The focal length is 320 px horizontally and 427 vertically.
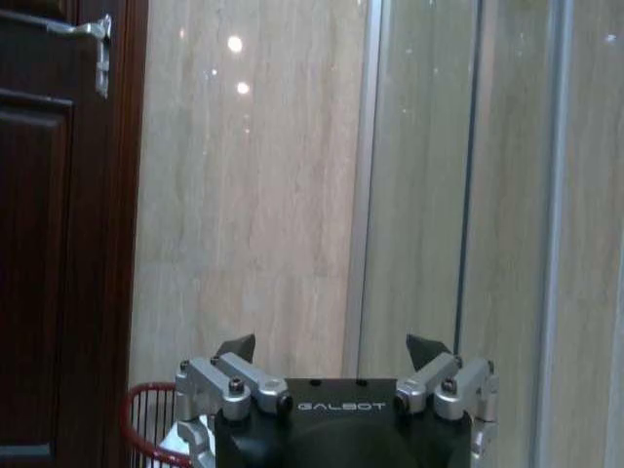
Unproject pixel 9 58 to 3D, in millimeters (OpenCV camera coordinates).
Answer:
(-705, -309, 726)

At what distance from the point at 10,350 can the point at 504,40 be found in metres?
1.050

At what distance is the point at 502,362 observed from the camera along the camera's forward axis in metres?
0.330

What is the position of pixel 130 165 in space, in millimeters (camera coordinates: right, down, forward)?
(-390, -115, 662)

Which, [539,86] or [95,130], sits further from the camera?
[95,130]

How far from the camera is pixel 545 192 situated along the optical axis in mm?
309

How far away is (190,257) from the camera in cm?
66.6

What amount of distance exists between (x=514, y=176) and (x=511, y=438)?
0.202 meters

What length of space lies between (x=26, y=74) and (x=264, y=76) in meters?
0.566

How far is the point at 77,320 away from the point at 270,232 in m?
0.496

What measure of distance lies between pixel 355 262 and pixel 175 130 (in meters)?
0.434

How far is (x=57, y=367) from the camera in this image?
0.734m

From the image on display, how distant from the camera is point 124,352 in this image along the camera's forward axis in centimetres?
65.3

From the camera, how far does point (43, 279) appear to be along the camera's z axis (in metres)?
0.738

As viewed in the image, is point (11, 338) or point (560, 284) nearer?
point (560, 284)

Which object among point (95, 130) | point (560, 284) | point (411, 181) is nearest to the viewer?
point (560, 284)

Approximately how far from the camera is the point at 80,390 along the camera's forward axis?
74.0cm

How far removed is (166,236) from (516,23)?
64.3cm

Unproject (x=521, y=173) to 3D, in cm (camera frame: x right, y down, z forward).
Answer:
(21.6, -5.1, 32.9)

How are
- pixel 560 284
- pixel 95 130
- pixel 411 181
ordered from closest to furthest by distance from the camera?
pixel 560 284, pixel 411 181, pixel 95 130

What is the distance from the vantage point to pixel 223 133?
66.8 cm

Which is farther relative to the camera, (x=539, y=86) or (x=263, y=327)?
(x=263, y=327)

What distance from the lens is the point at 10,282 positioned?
72.4cm
